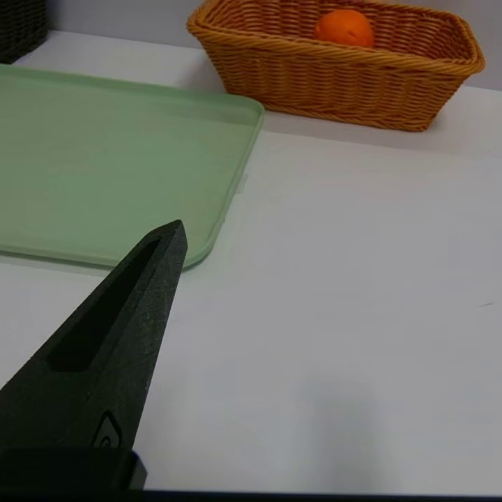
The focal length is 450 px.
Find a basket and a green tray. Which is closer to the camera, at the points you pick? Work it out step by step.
Basket: pixel (384, 86), depth ~ 44.6 cm
Green tray: pixel (33, 162), depth ~ 37.3 cm
Comparison: 37.3 < 44.6
Closer to the camera: green tray
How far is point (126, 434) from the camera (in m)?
0.08
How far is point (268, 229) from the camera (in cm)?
34.8
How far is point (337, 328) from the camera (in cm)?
28.4
